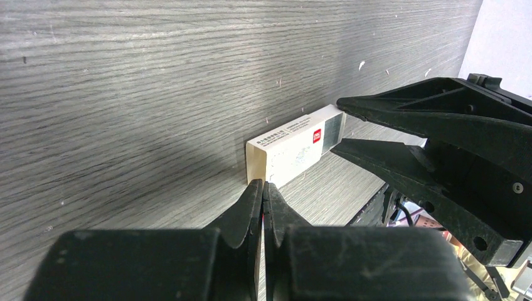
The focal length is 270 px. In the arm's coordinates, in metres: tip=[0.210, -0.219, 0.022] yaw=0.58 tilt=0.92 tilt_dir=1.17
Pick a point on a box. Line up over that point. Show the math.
Box: at (292, 147)
Spot straight below the gripper: (244, 177)
Gap right in the image ≈ 0.021 m
Gap up in the image ≈ 0.017 m
Image right, in the arm's axes = (cos(yaw), sin(yaw)) = (cos(0.58), sin(0.58)) = (0.836, 0.548)
Image up, in the arm's axes = (-sin(yaw), cos(yaw)) = (-0.548, 0.836)
Move = gap right × image right + gap up × image up = 0.021 × (0.836, 0.548) + 0.017 × (-0.548, 0.836) = (0.008, 0.026) m
Goal = tip + move = (0.210, -0.219) + (0.008, 0.026) = (0.218, -0.193) m
Distance to move = √(0.008² + 0.026²) = 0.027 m
Lined up already (within 0.02 m)? 0.027 ≥ 0.02, so no
